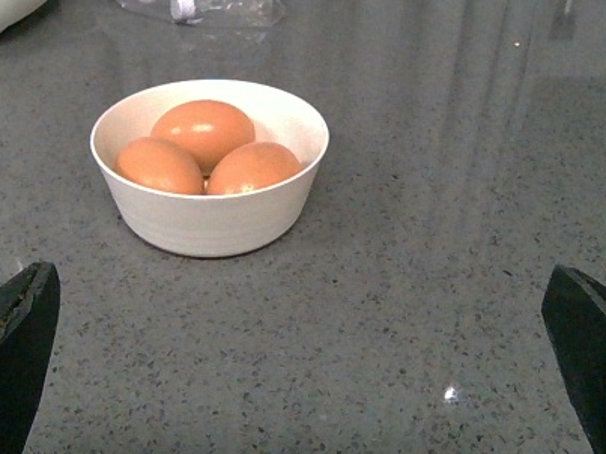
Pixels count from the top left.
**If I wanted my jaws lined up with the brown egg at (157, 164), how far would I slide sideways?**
4.9 cm left

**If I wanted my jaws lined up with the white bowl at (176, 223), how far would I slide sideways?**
3.9 cm left

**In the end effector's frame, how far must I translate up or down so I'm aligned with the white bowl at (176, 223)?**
9.6 cm down

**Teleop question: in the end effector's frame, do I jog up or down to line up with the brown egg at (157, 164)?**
down

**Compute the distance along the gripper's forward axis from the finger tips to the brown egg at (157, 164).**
16.6 cm

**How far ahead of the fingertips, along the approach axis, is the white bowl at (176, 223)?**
14.3 cm

